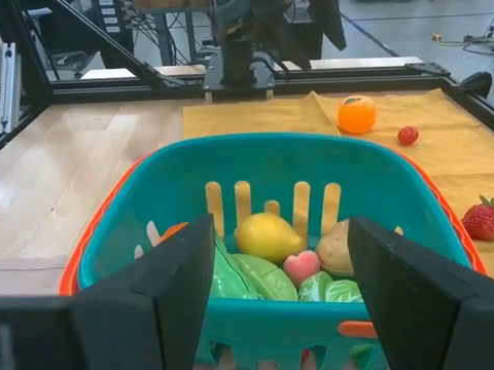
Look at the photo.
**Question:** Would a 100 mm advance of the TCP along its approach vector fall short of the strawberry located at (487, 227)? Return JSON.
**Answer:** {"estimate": true}

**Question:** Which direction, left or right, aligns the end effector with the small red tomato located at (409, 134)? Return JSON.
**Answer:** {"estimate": "right"}

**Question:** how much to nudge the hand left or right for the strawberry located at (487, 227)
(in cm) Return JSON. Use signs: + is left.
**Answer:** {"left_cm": -20.5}

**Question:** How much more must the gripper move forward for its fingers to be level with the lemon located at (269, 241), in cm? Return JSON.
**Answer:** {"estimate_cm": 14.3}

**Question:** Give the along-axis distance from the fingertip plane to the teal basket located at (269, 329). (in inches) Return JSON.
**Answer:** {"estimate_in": 1.0}

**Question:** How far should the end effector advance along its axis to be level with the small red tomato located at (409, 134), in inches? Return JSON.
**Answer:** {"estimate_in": 13.3}

